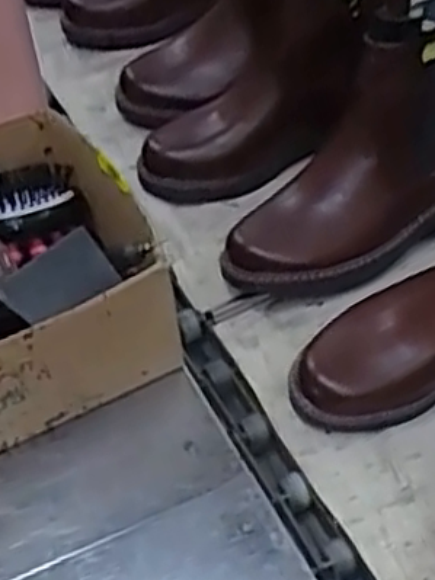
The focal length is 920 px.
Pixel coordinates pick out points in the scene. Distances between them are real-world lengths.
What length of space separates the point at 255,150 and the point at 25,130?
0.202 m

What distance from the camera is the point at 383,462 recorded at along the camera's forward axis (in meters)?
0.617

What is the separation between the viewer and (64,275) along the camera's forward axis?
1.870ft

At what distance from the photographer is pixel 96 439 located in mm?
618

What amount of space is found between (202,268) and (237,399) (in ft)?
0.464

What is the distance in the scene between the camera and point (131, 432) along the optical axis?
62.0 centimetres

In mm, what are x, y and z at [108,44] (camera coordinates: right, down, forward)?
(-113, -252, 997)

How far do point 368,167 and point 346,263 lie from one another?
7.4cm

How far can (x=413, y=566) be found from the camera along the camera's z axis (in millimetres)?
565

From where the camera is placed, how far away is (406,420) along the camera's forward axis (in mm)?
644

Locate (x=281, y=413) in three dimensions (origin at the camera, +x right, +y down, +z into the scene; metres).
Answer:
(0.045, 0.087, 0.645)

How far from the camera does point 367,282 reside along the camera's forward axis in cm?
74.0

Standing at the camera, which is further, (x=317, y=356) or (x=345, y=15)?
(x=345, y=15)

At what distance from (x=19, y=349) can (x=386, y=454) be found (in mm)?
257

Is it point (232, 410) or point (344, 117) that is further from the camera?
point (344, 117)

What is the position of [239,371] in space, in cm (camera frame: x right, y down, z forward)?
(1.6, 6.1, 68.3)

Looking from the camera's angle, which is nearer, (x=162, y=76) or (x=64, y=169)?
(x=64, y=169)

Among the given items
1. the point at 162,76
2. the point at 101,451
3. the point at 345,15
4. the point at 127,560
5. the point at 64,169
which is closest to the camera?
the point at 127,560

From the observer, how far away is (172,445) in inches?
23.90

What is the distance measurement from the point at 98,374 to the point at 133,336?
36 mm

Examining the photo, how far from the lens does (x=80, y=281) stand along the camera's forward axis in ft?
1.865

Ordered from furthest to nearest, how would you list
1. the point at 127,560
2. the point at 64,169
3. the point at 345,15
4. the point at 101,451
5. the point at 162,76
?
the point at 162,76 > the point at 345,15 > the point at 64,169 > the point at 101,451 > the point at 127,560

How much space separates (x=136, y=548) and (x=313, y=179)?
0.335 meters
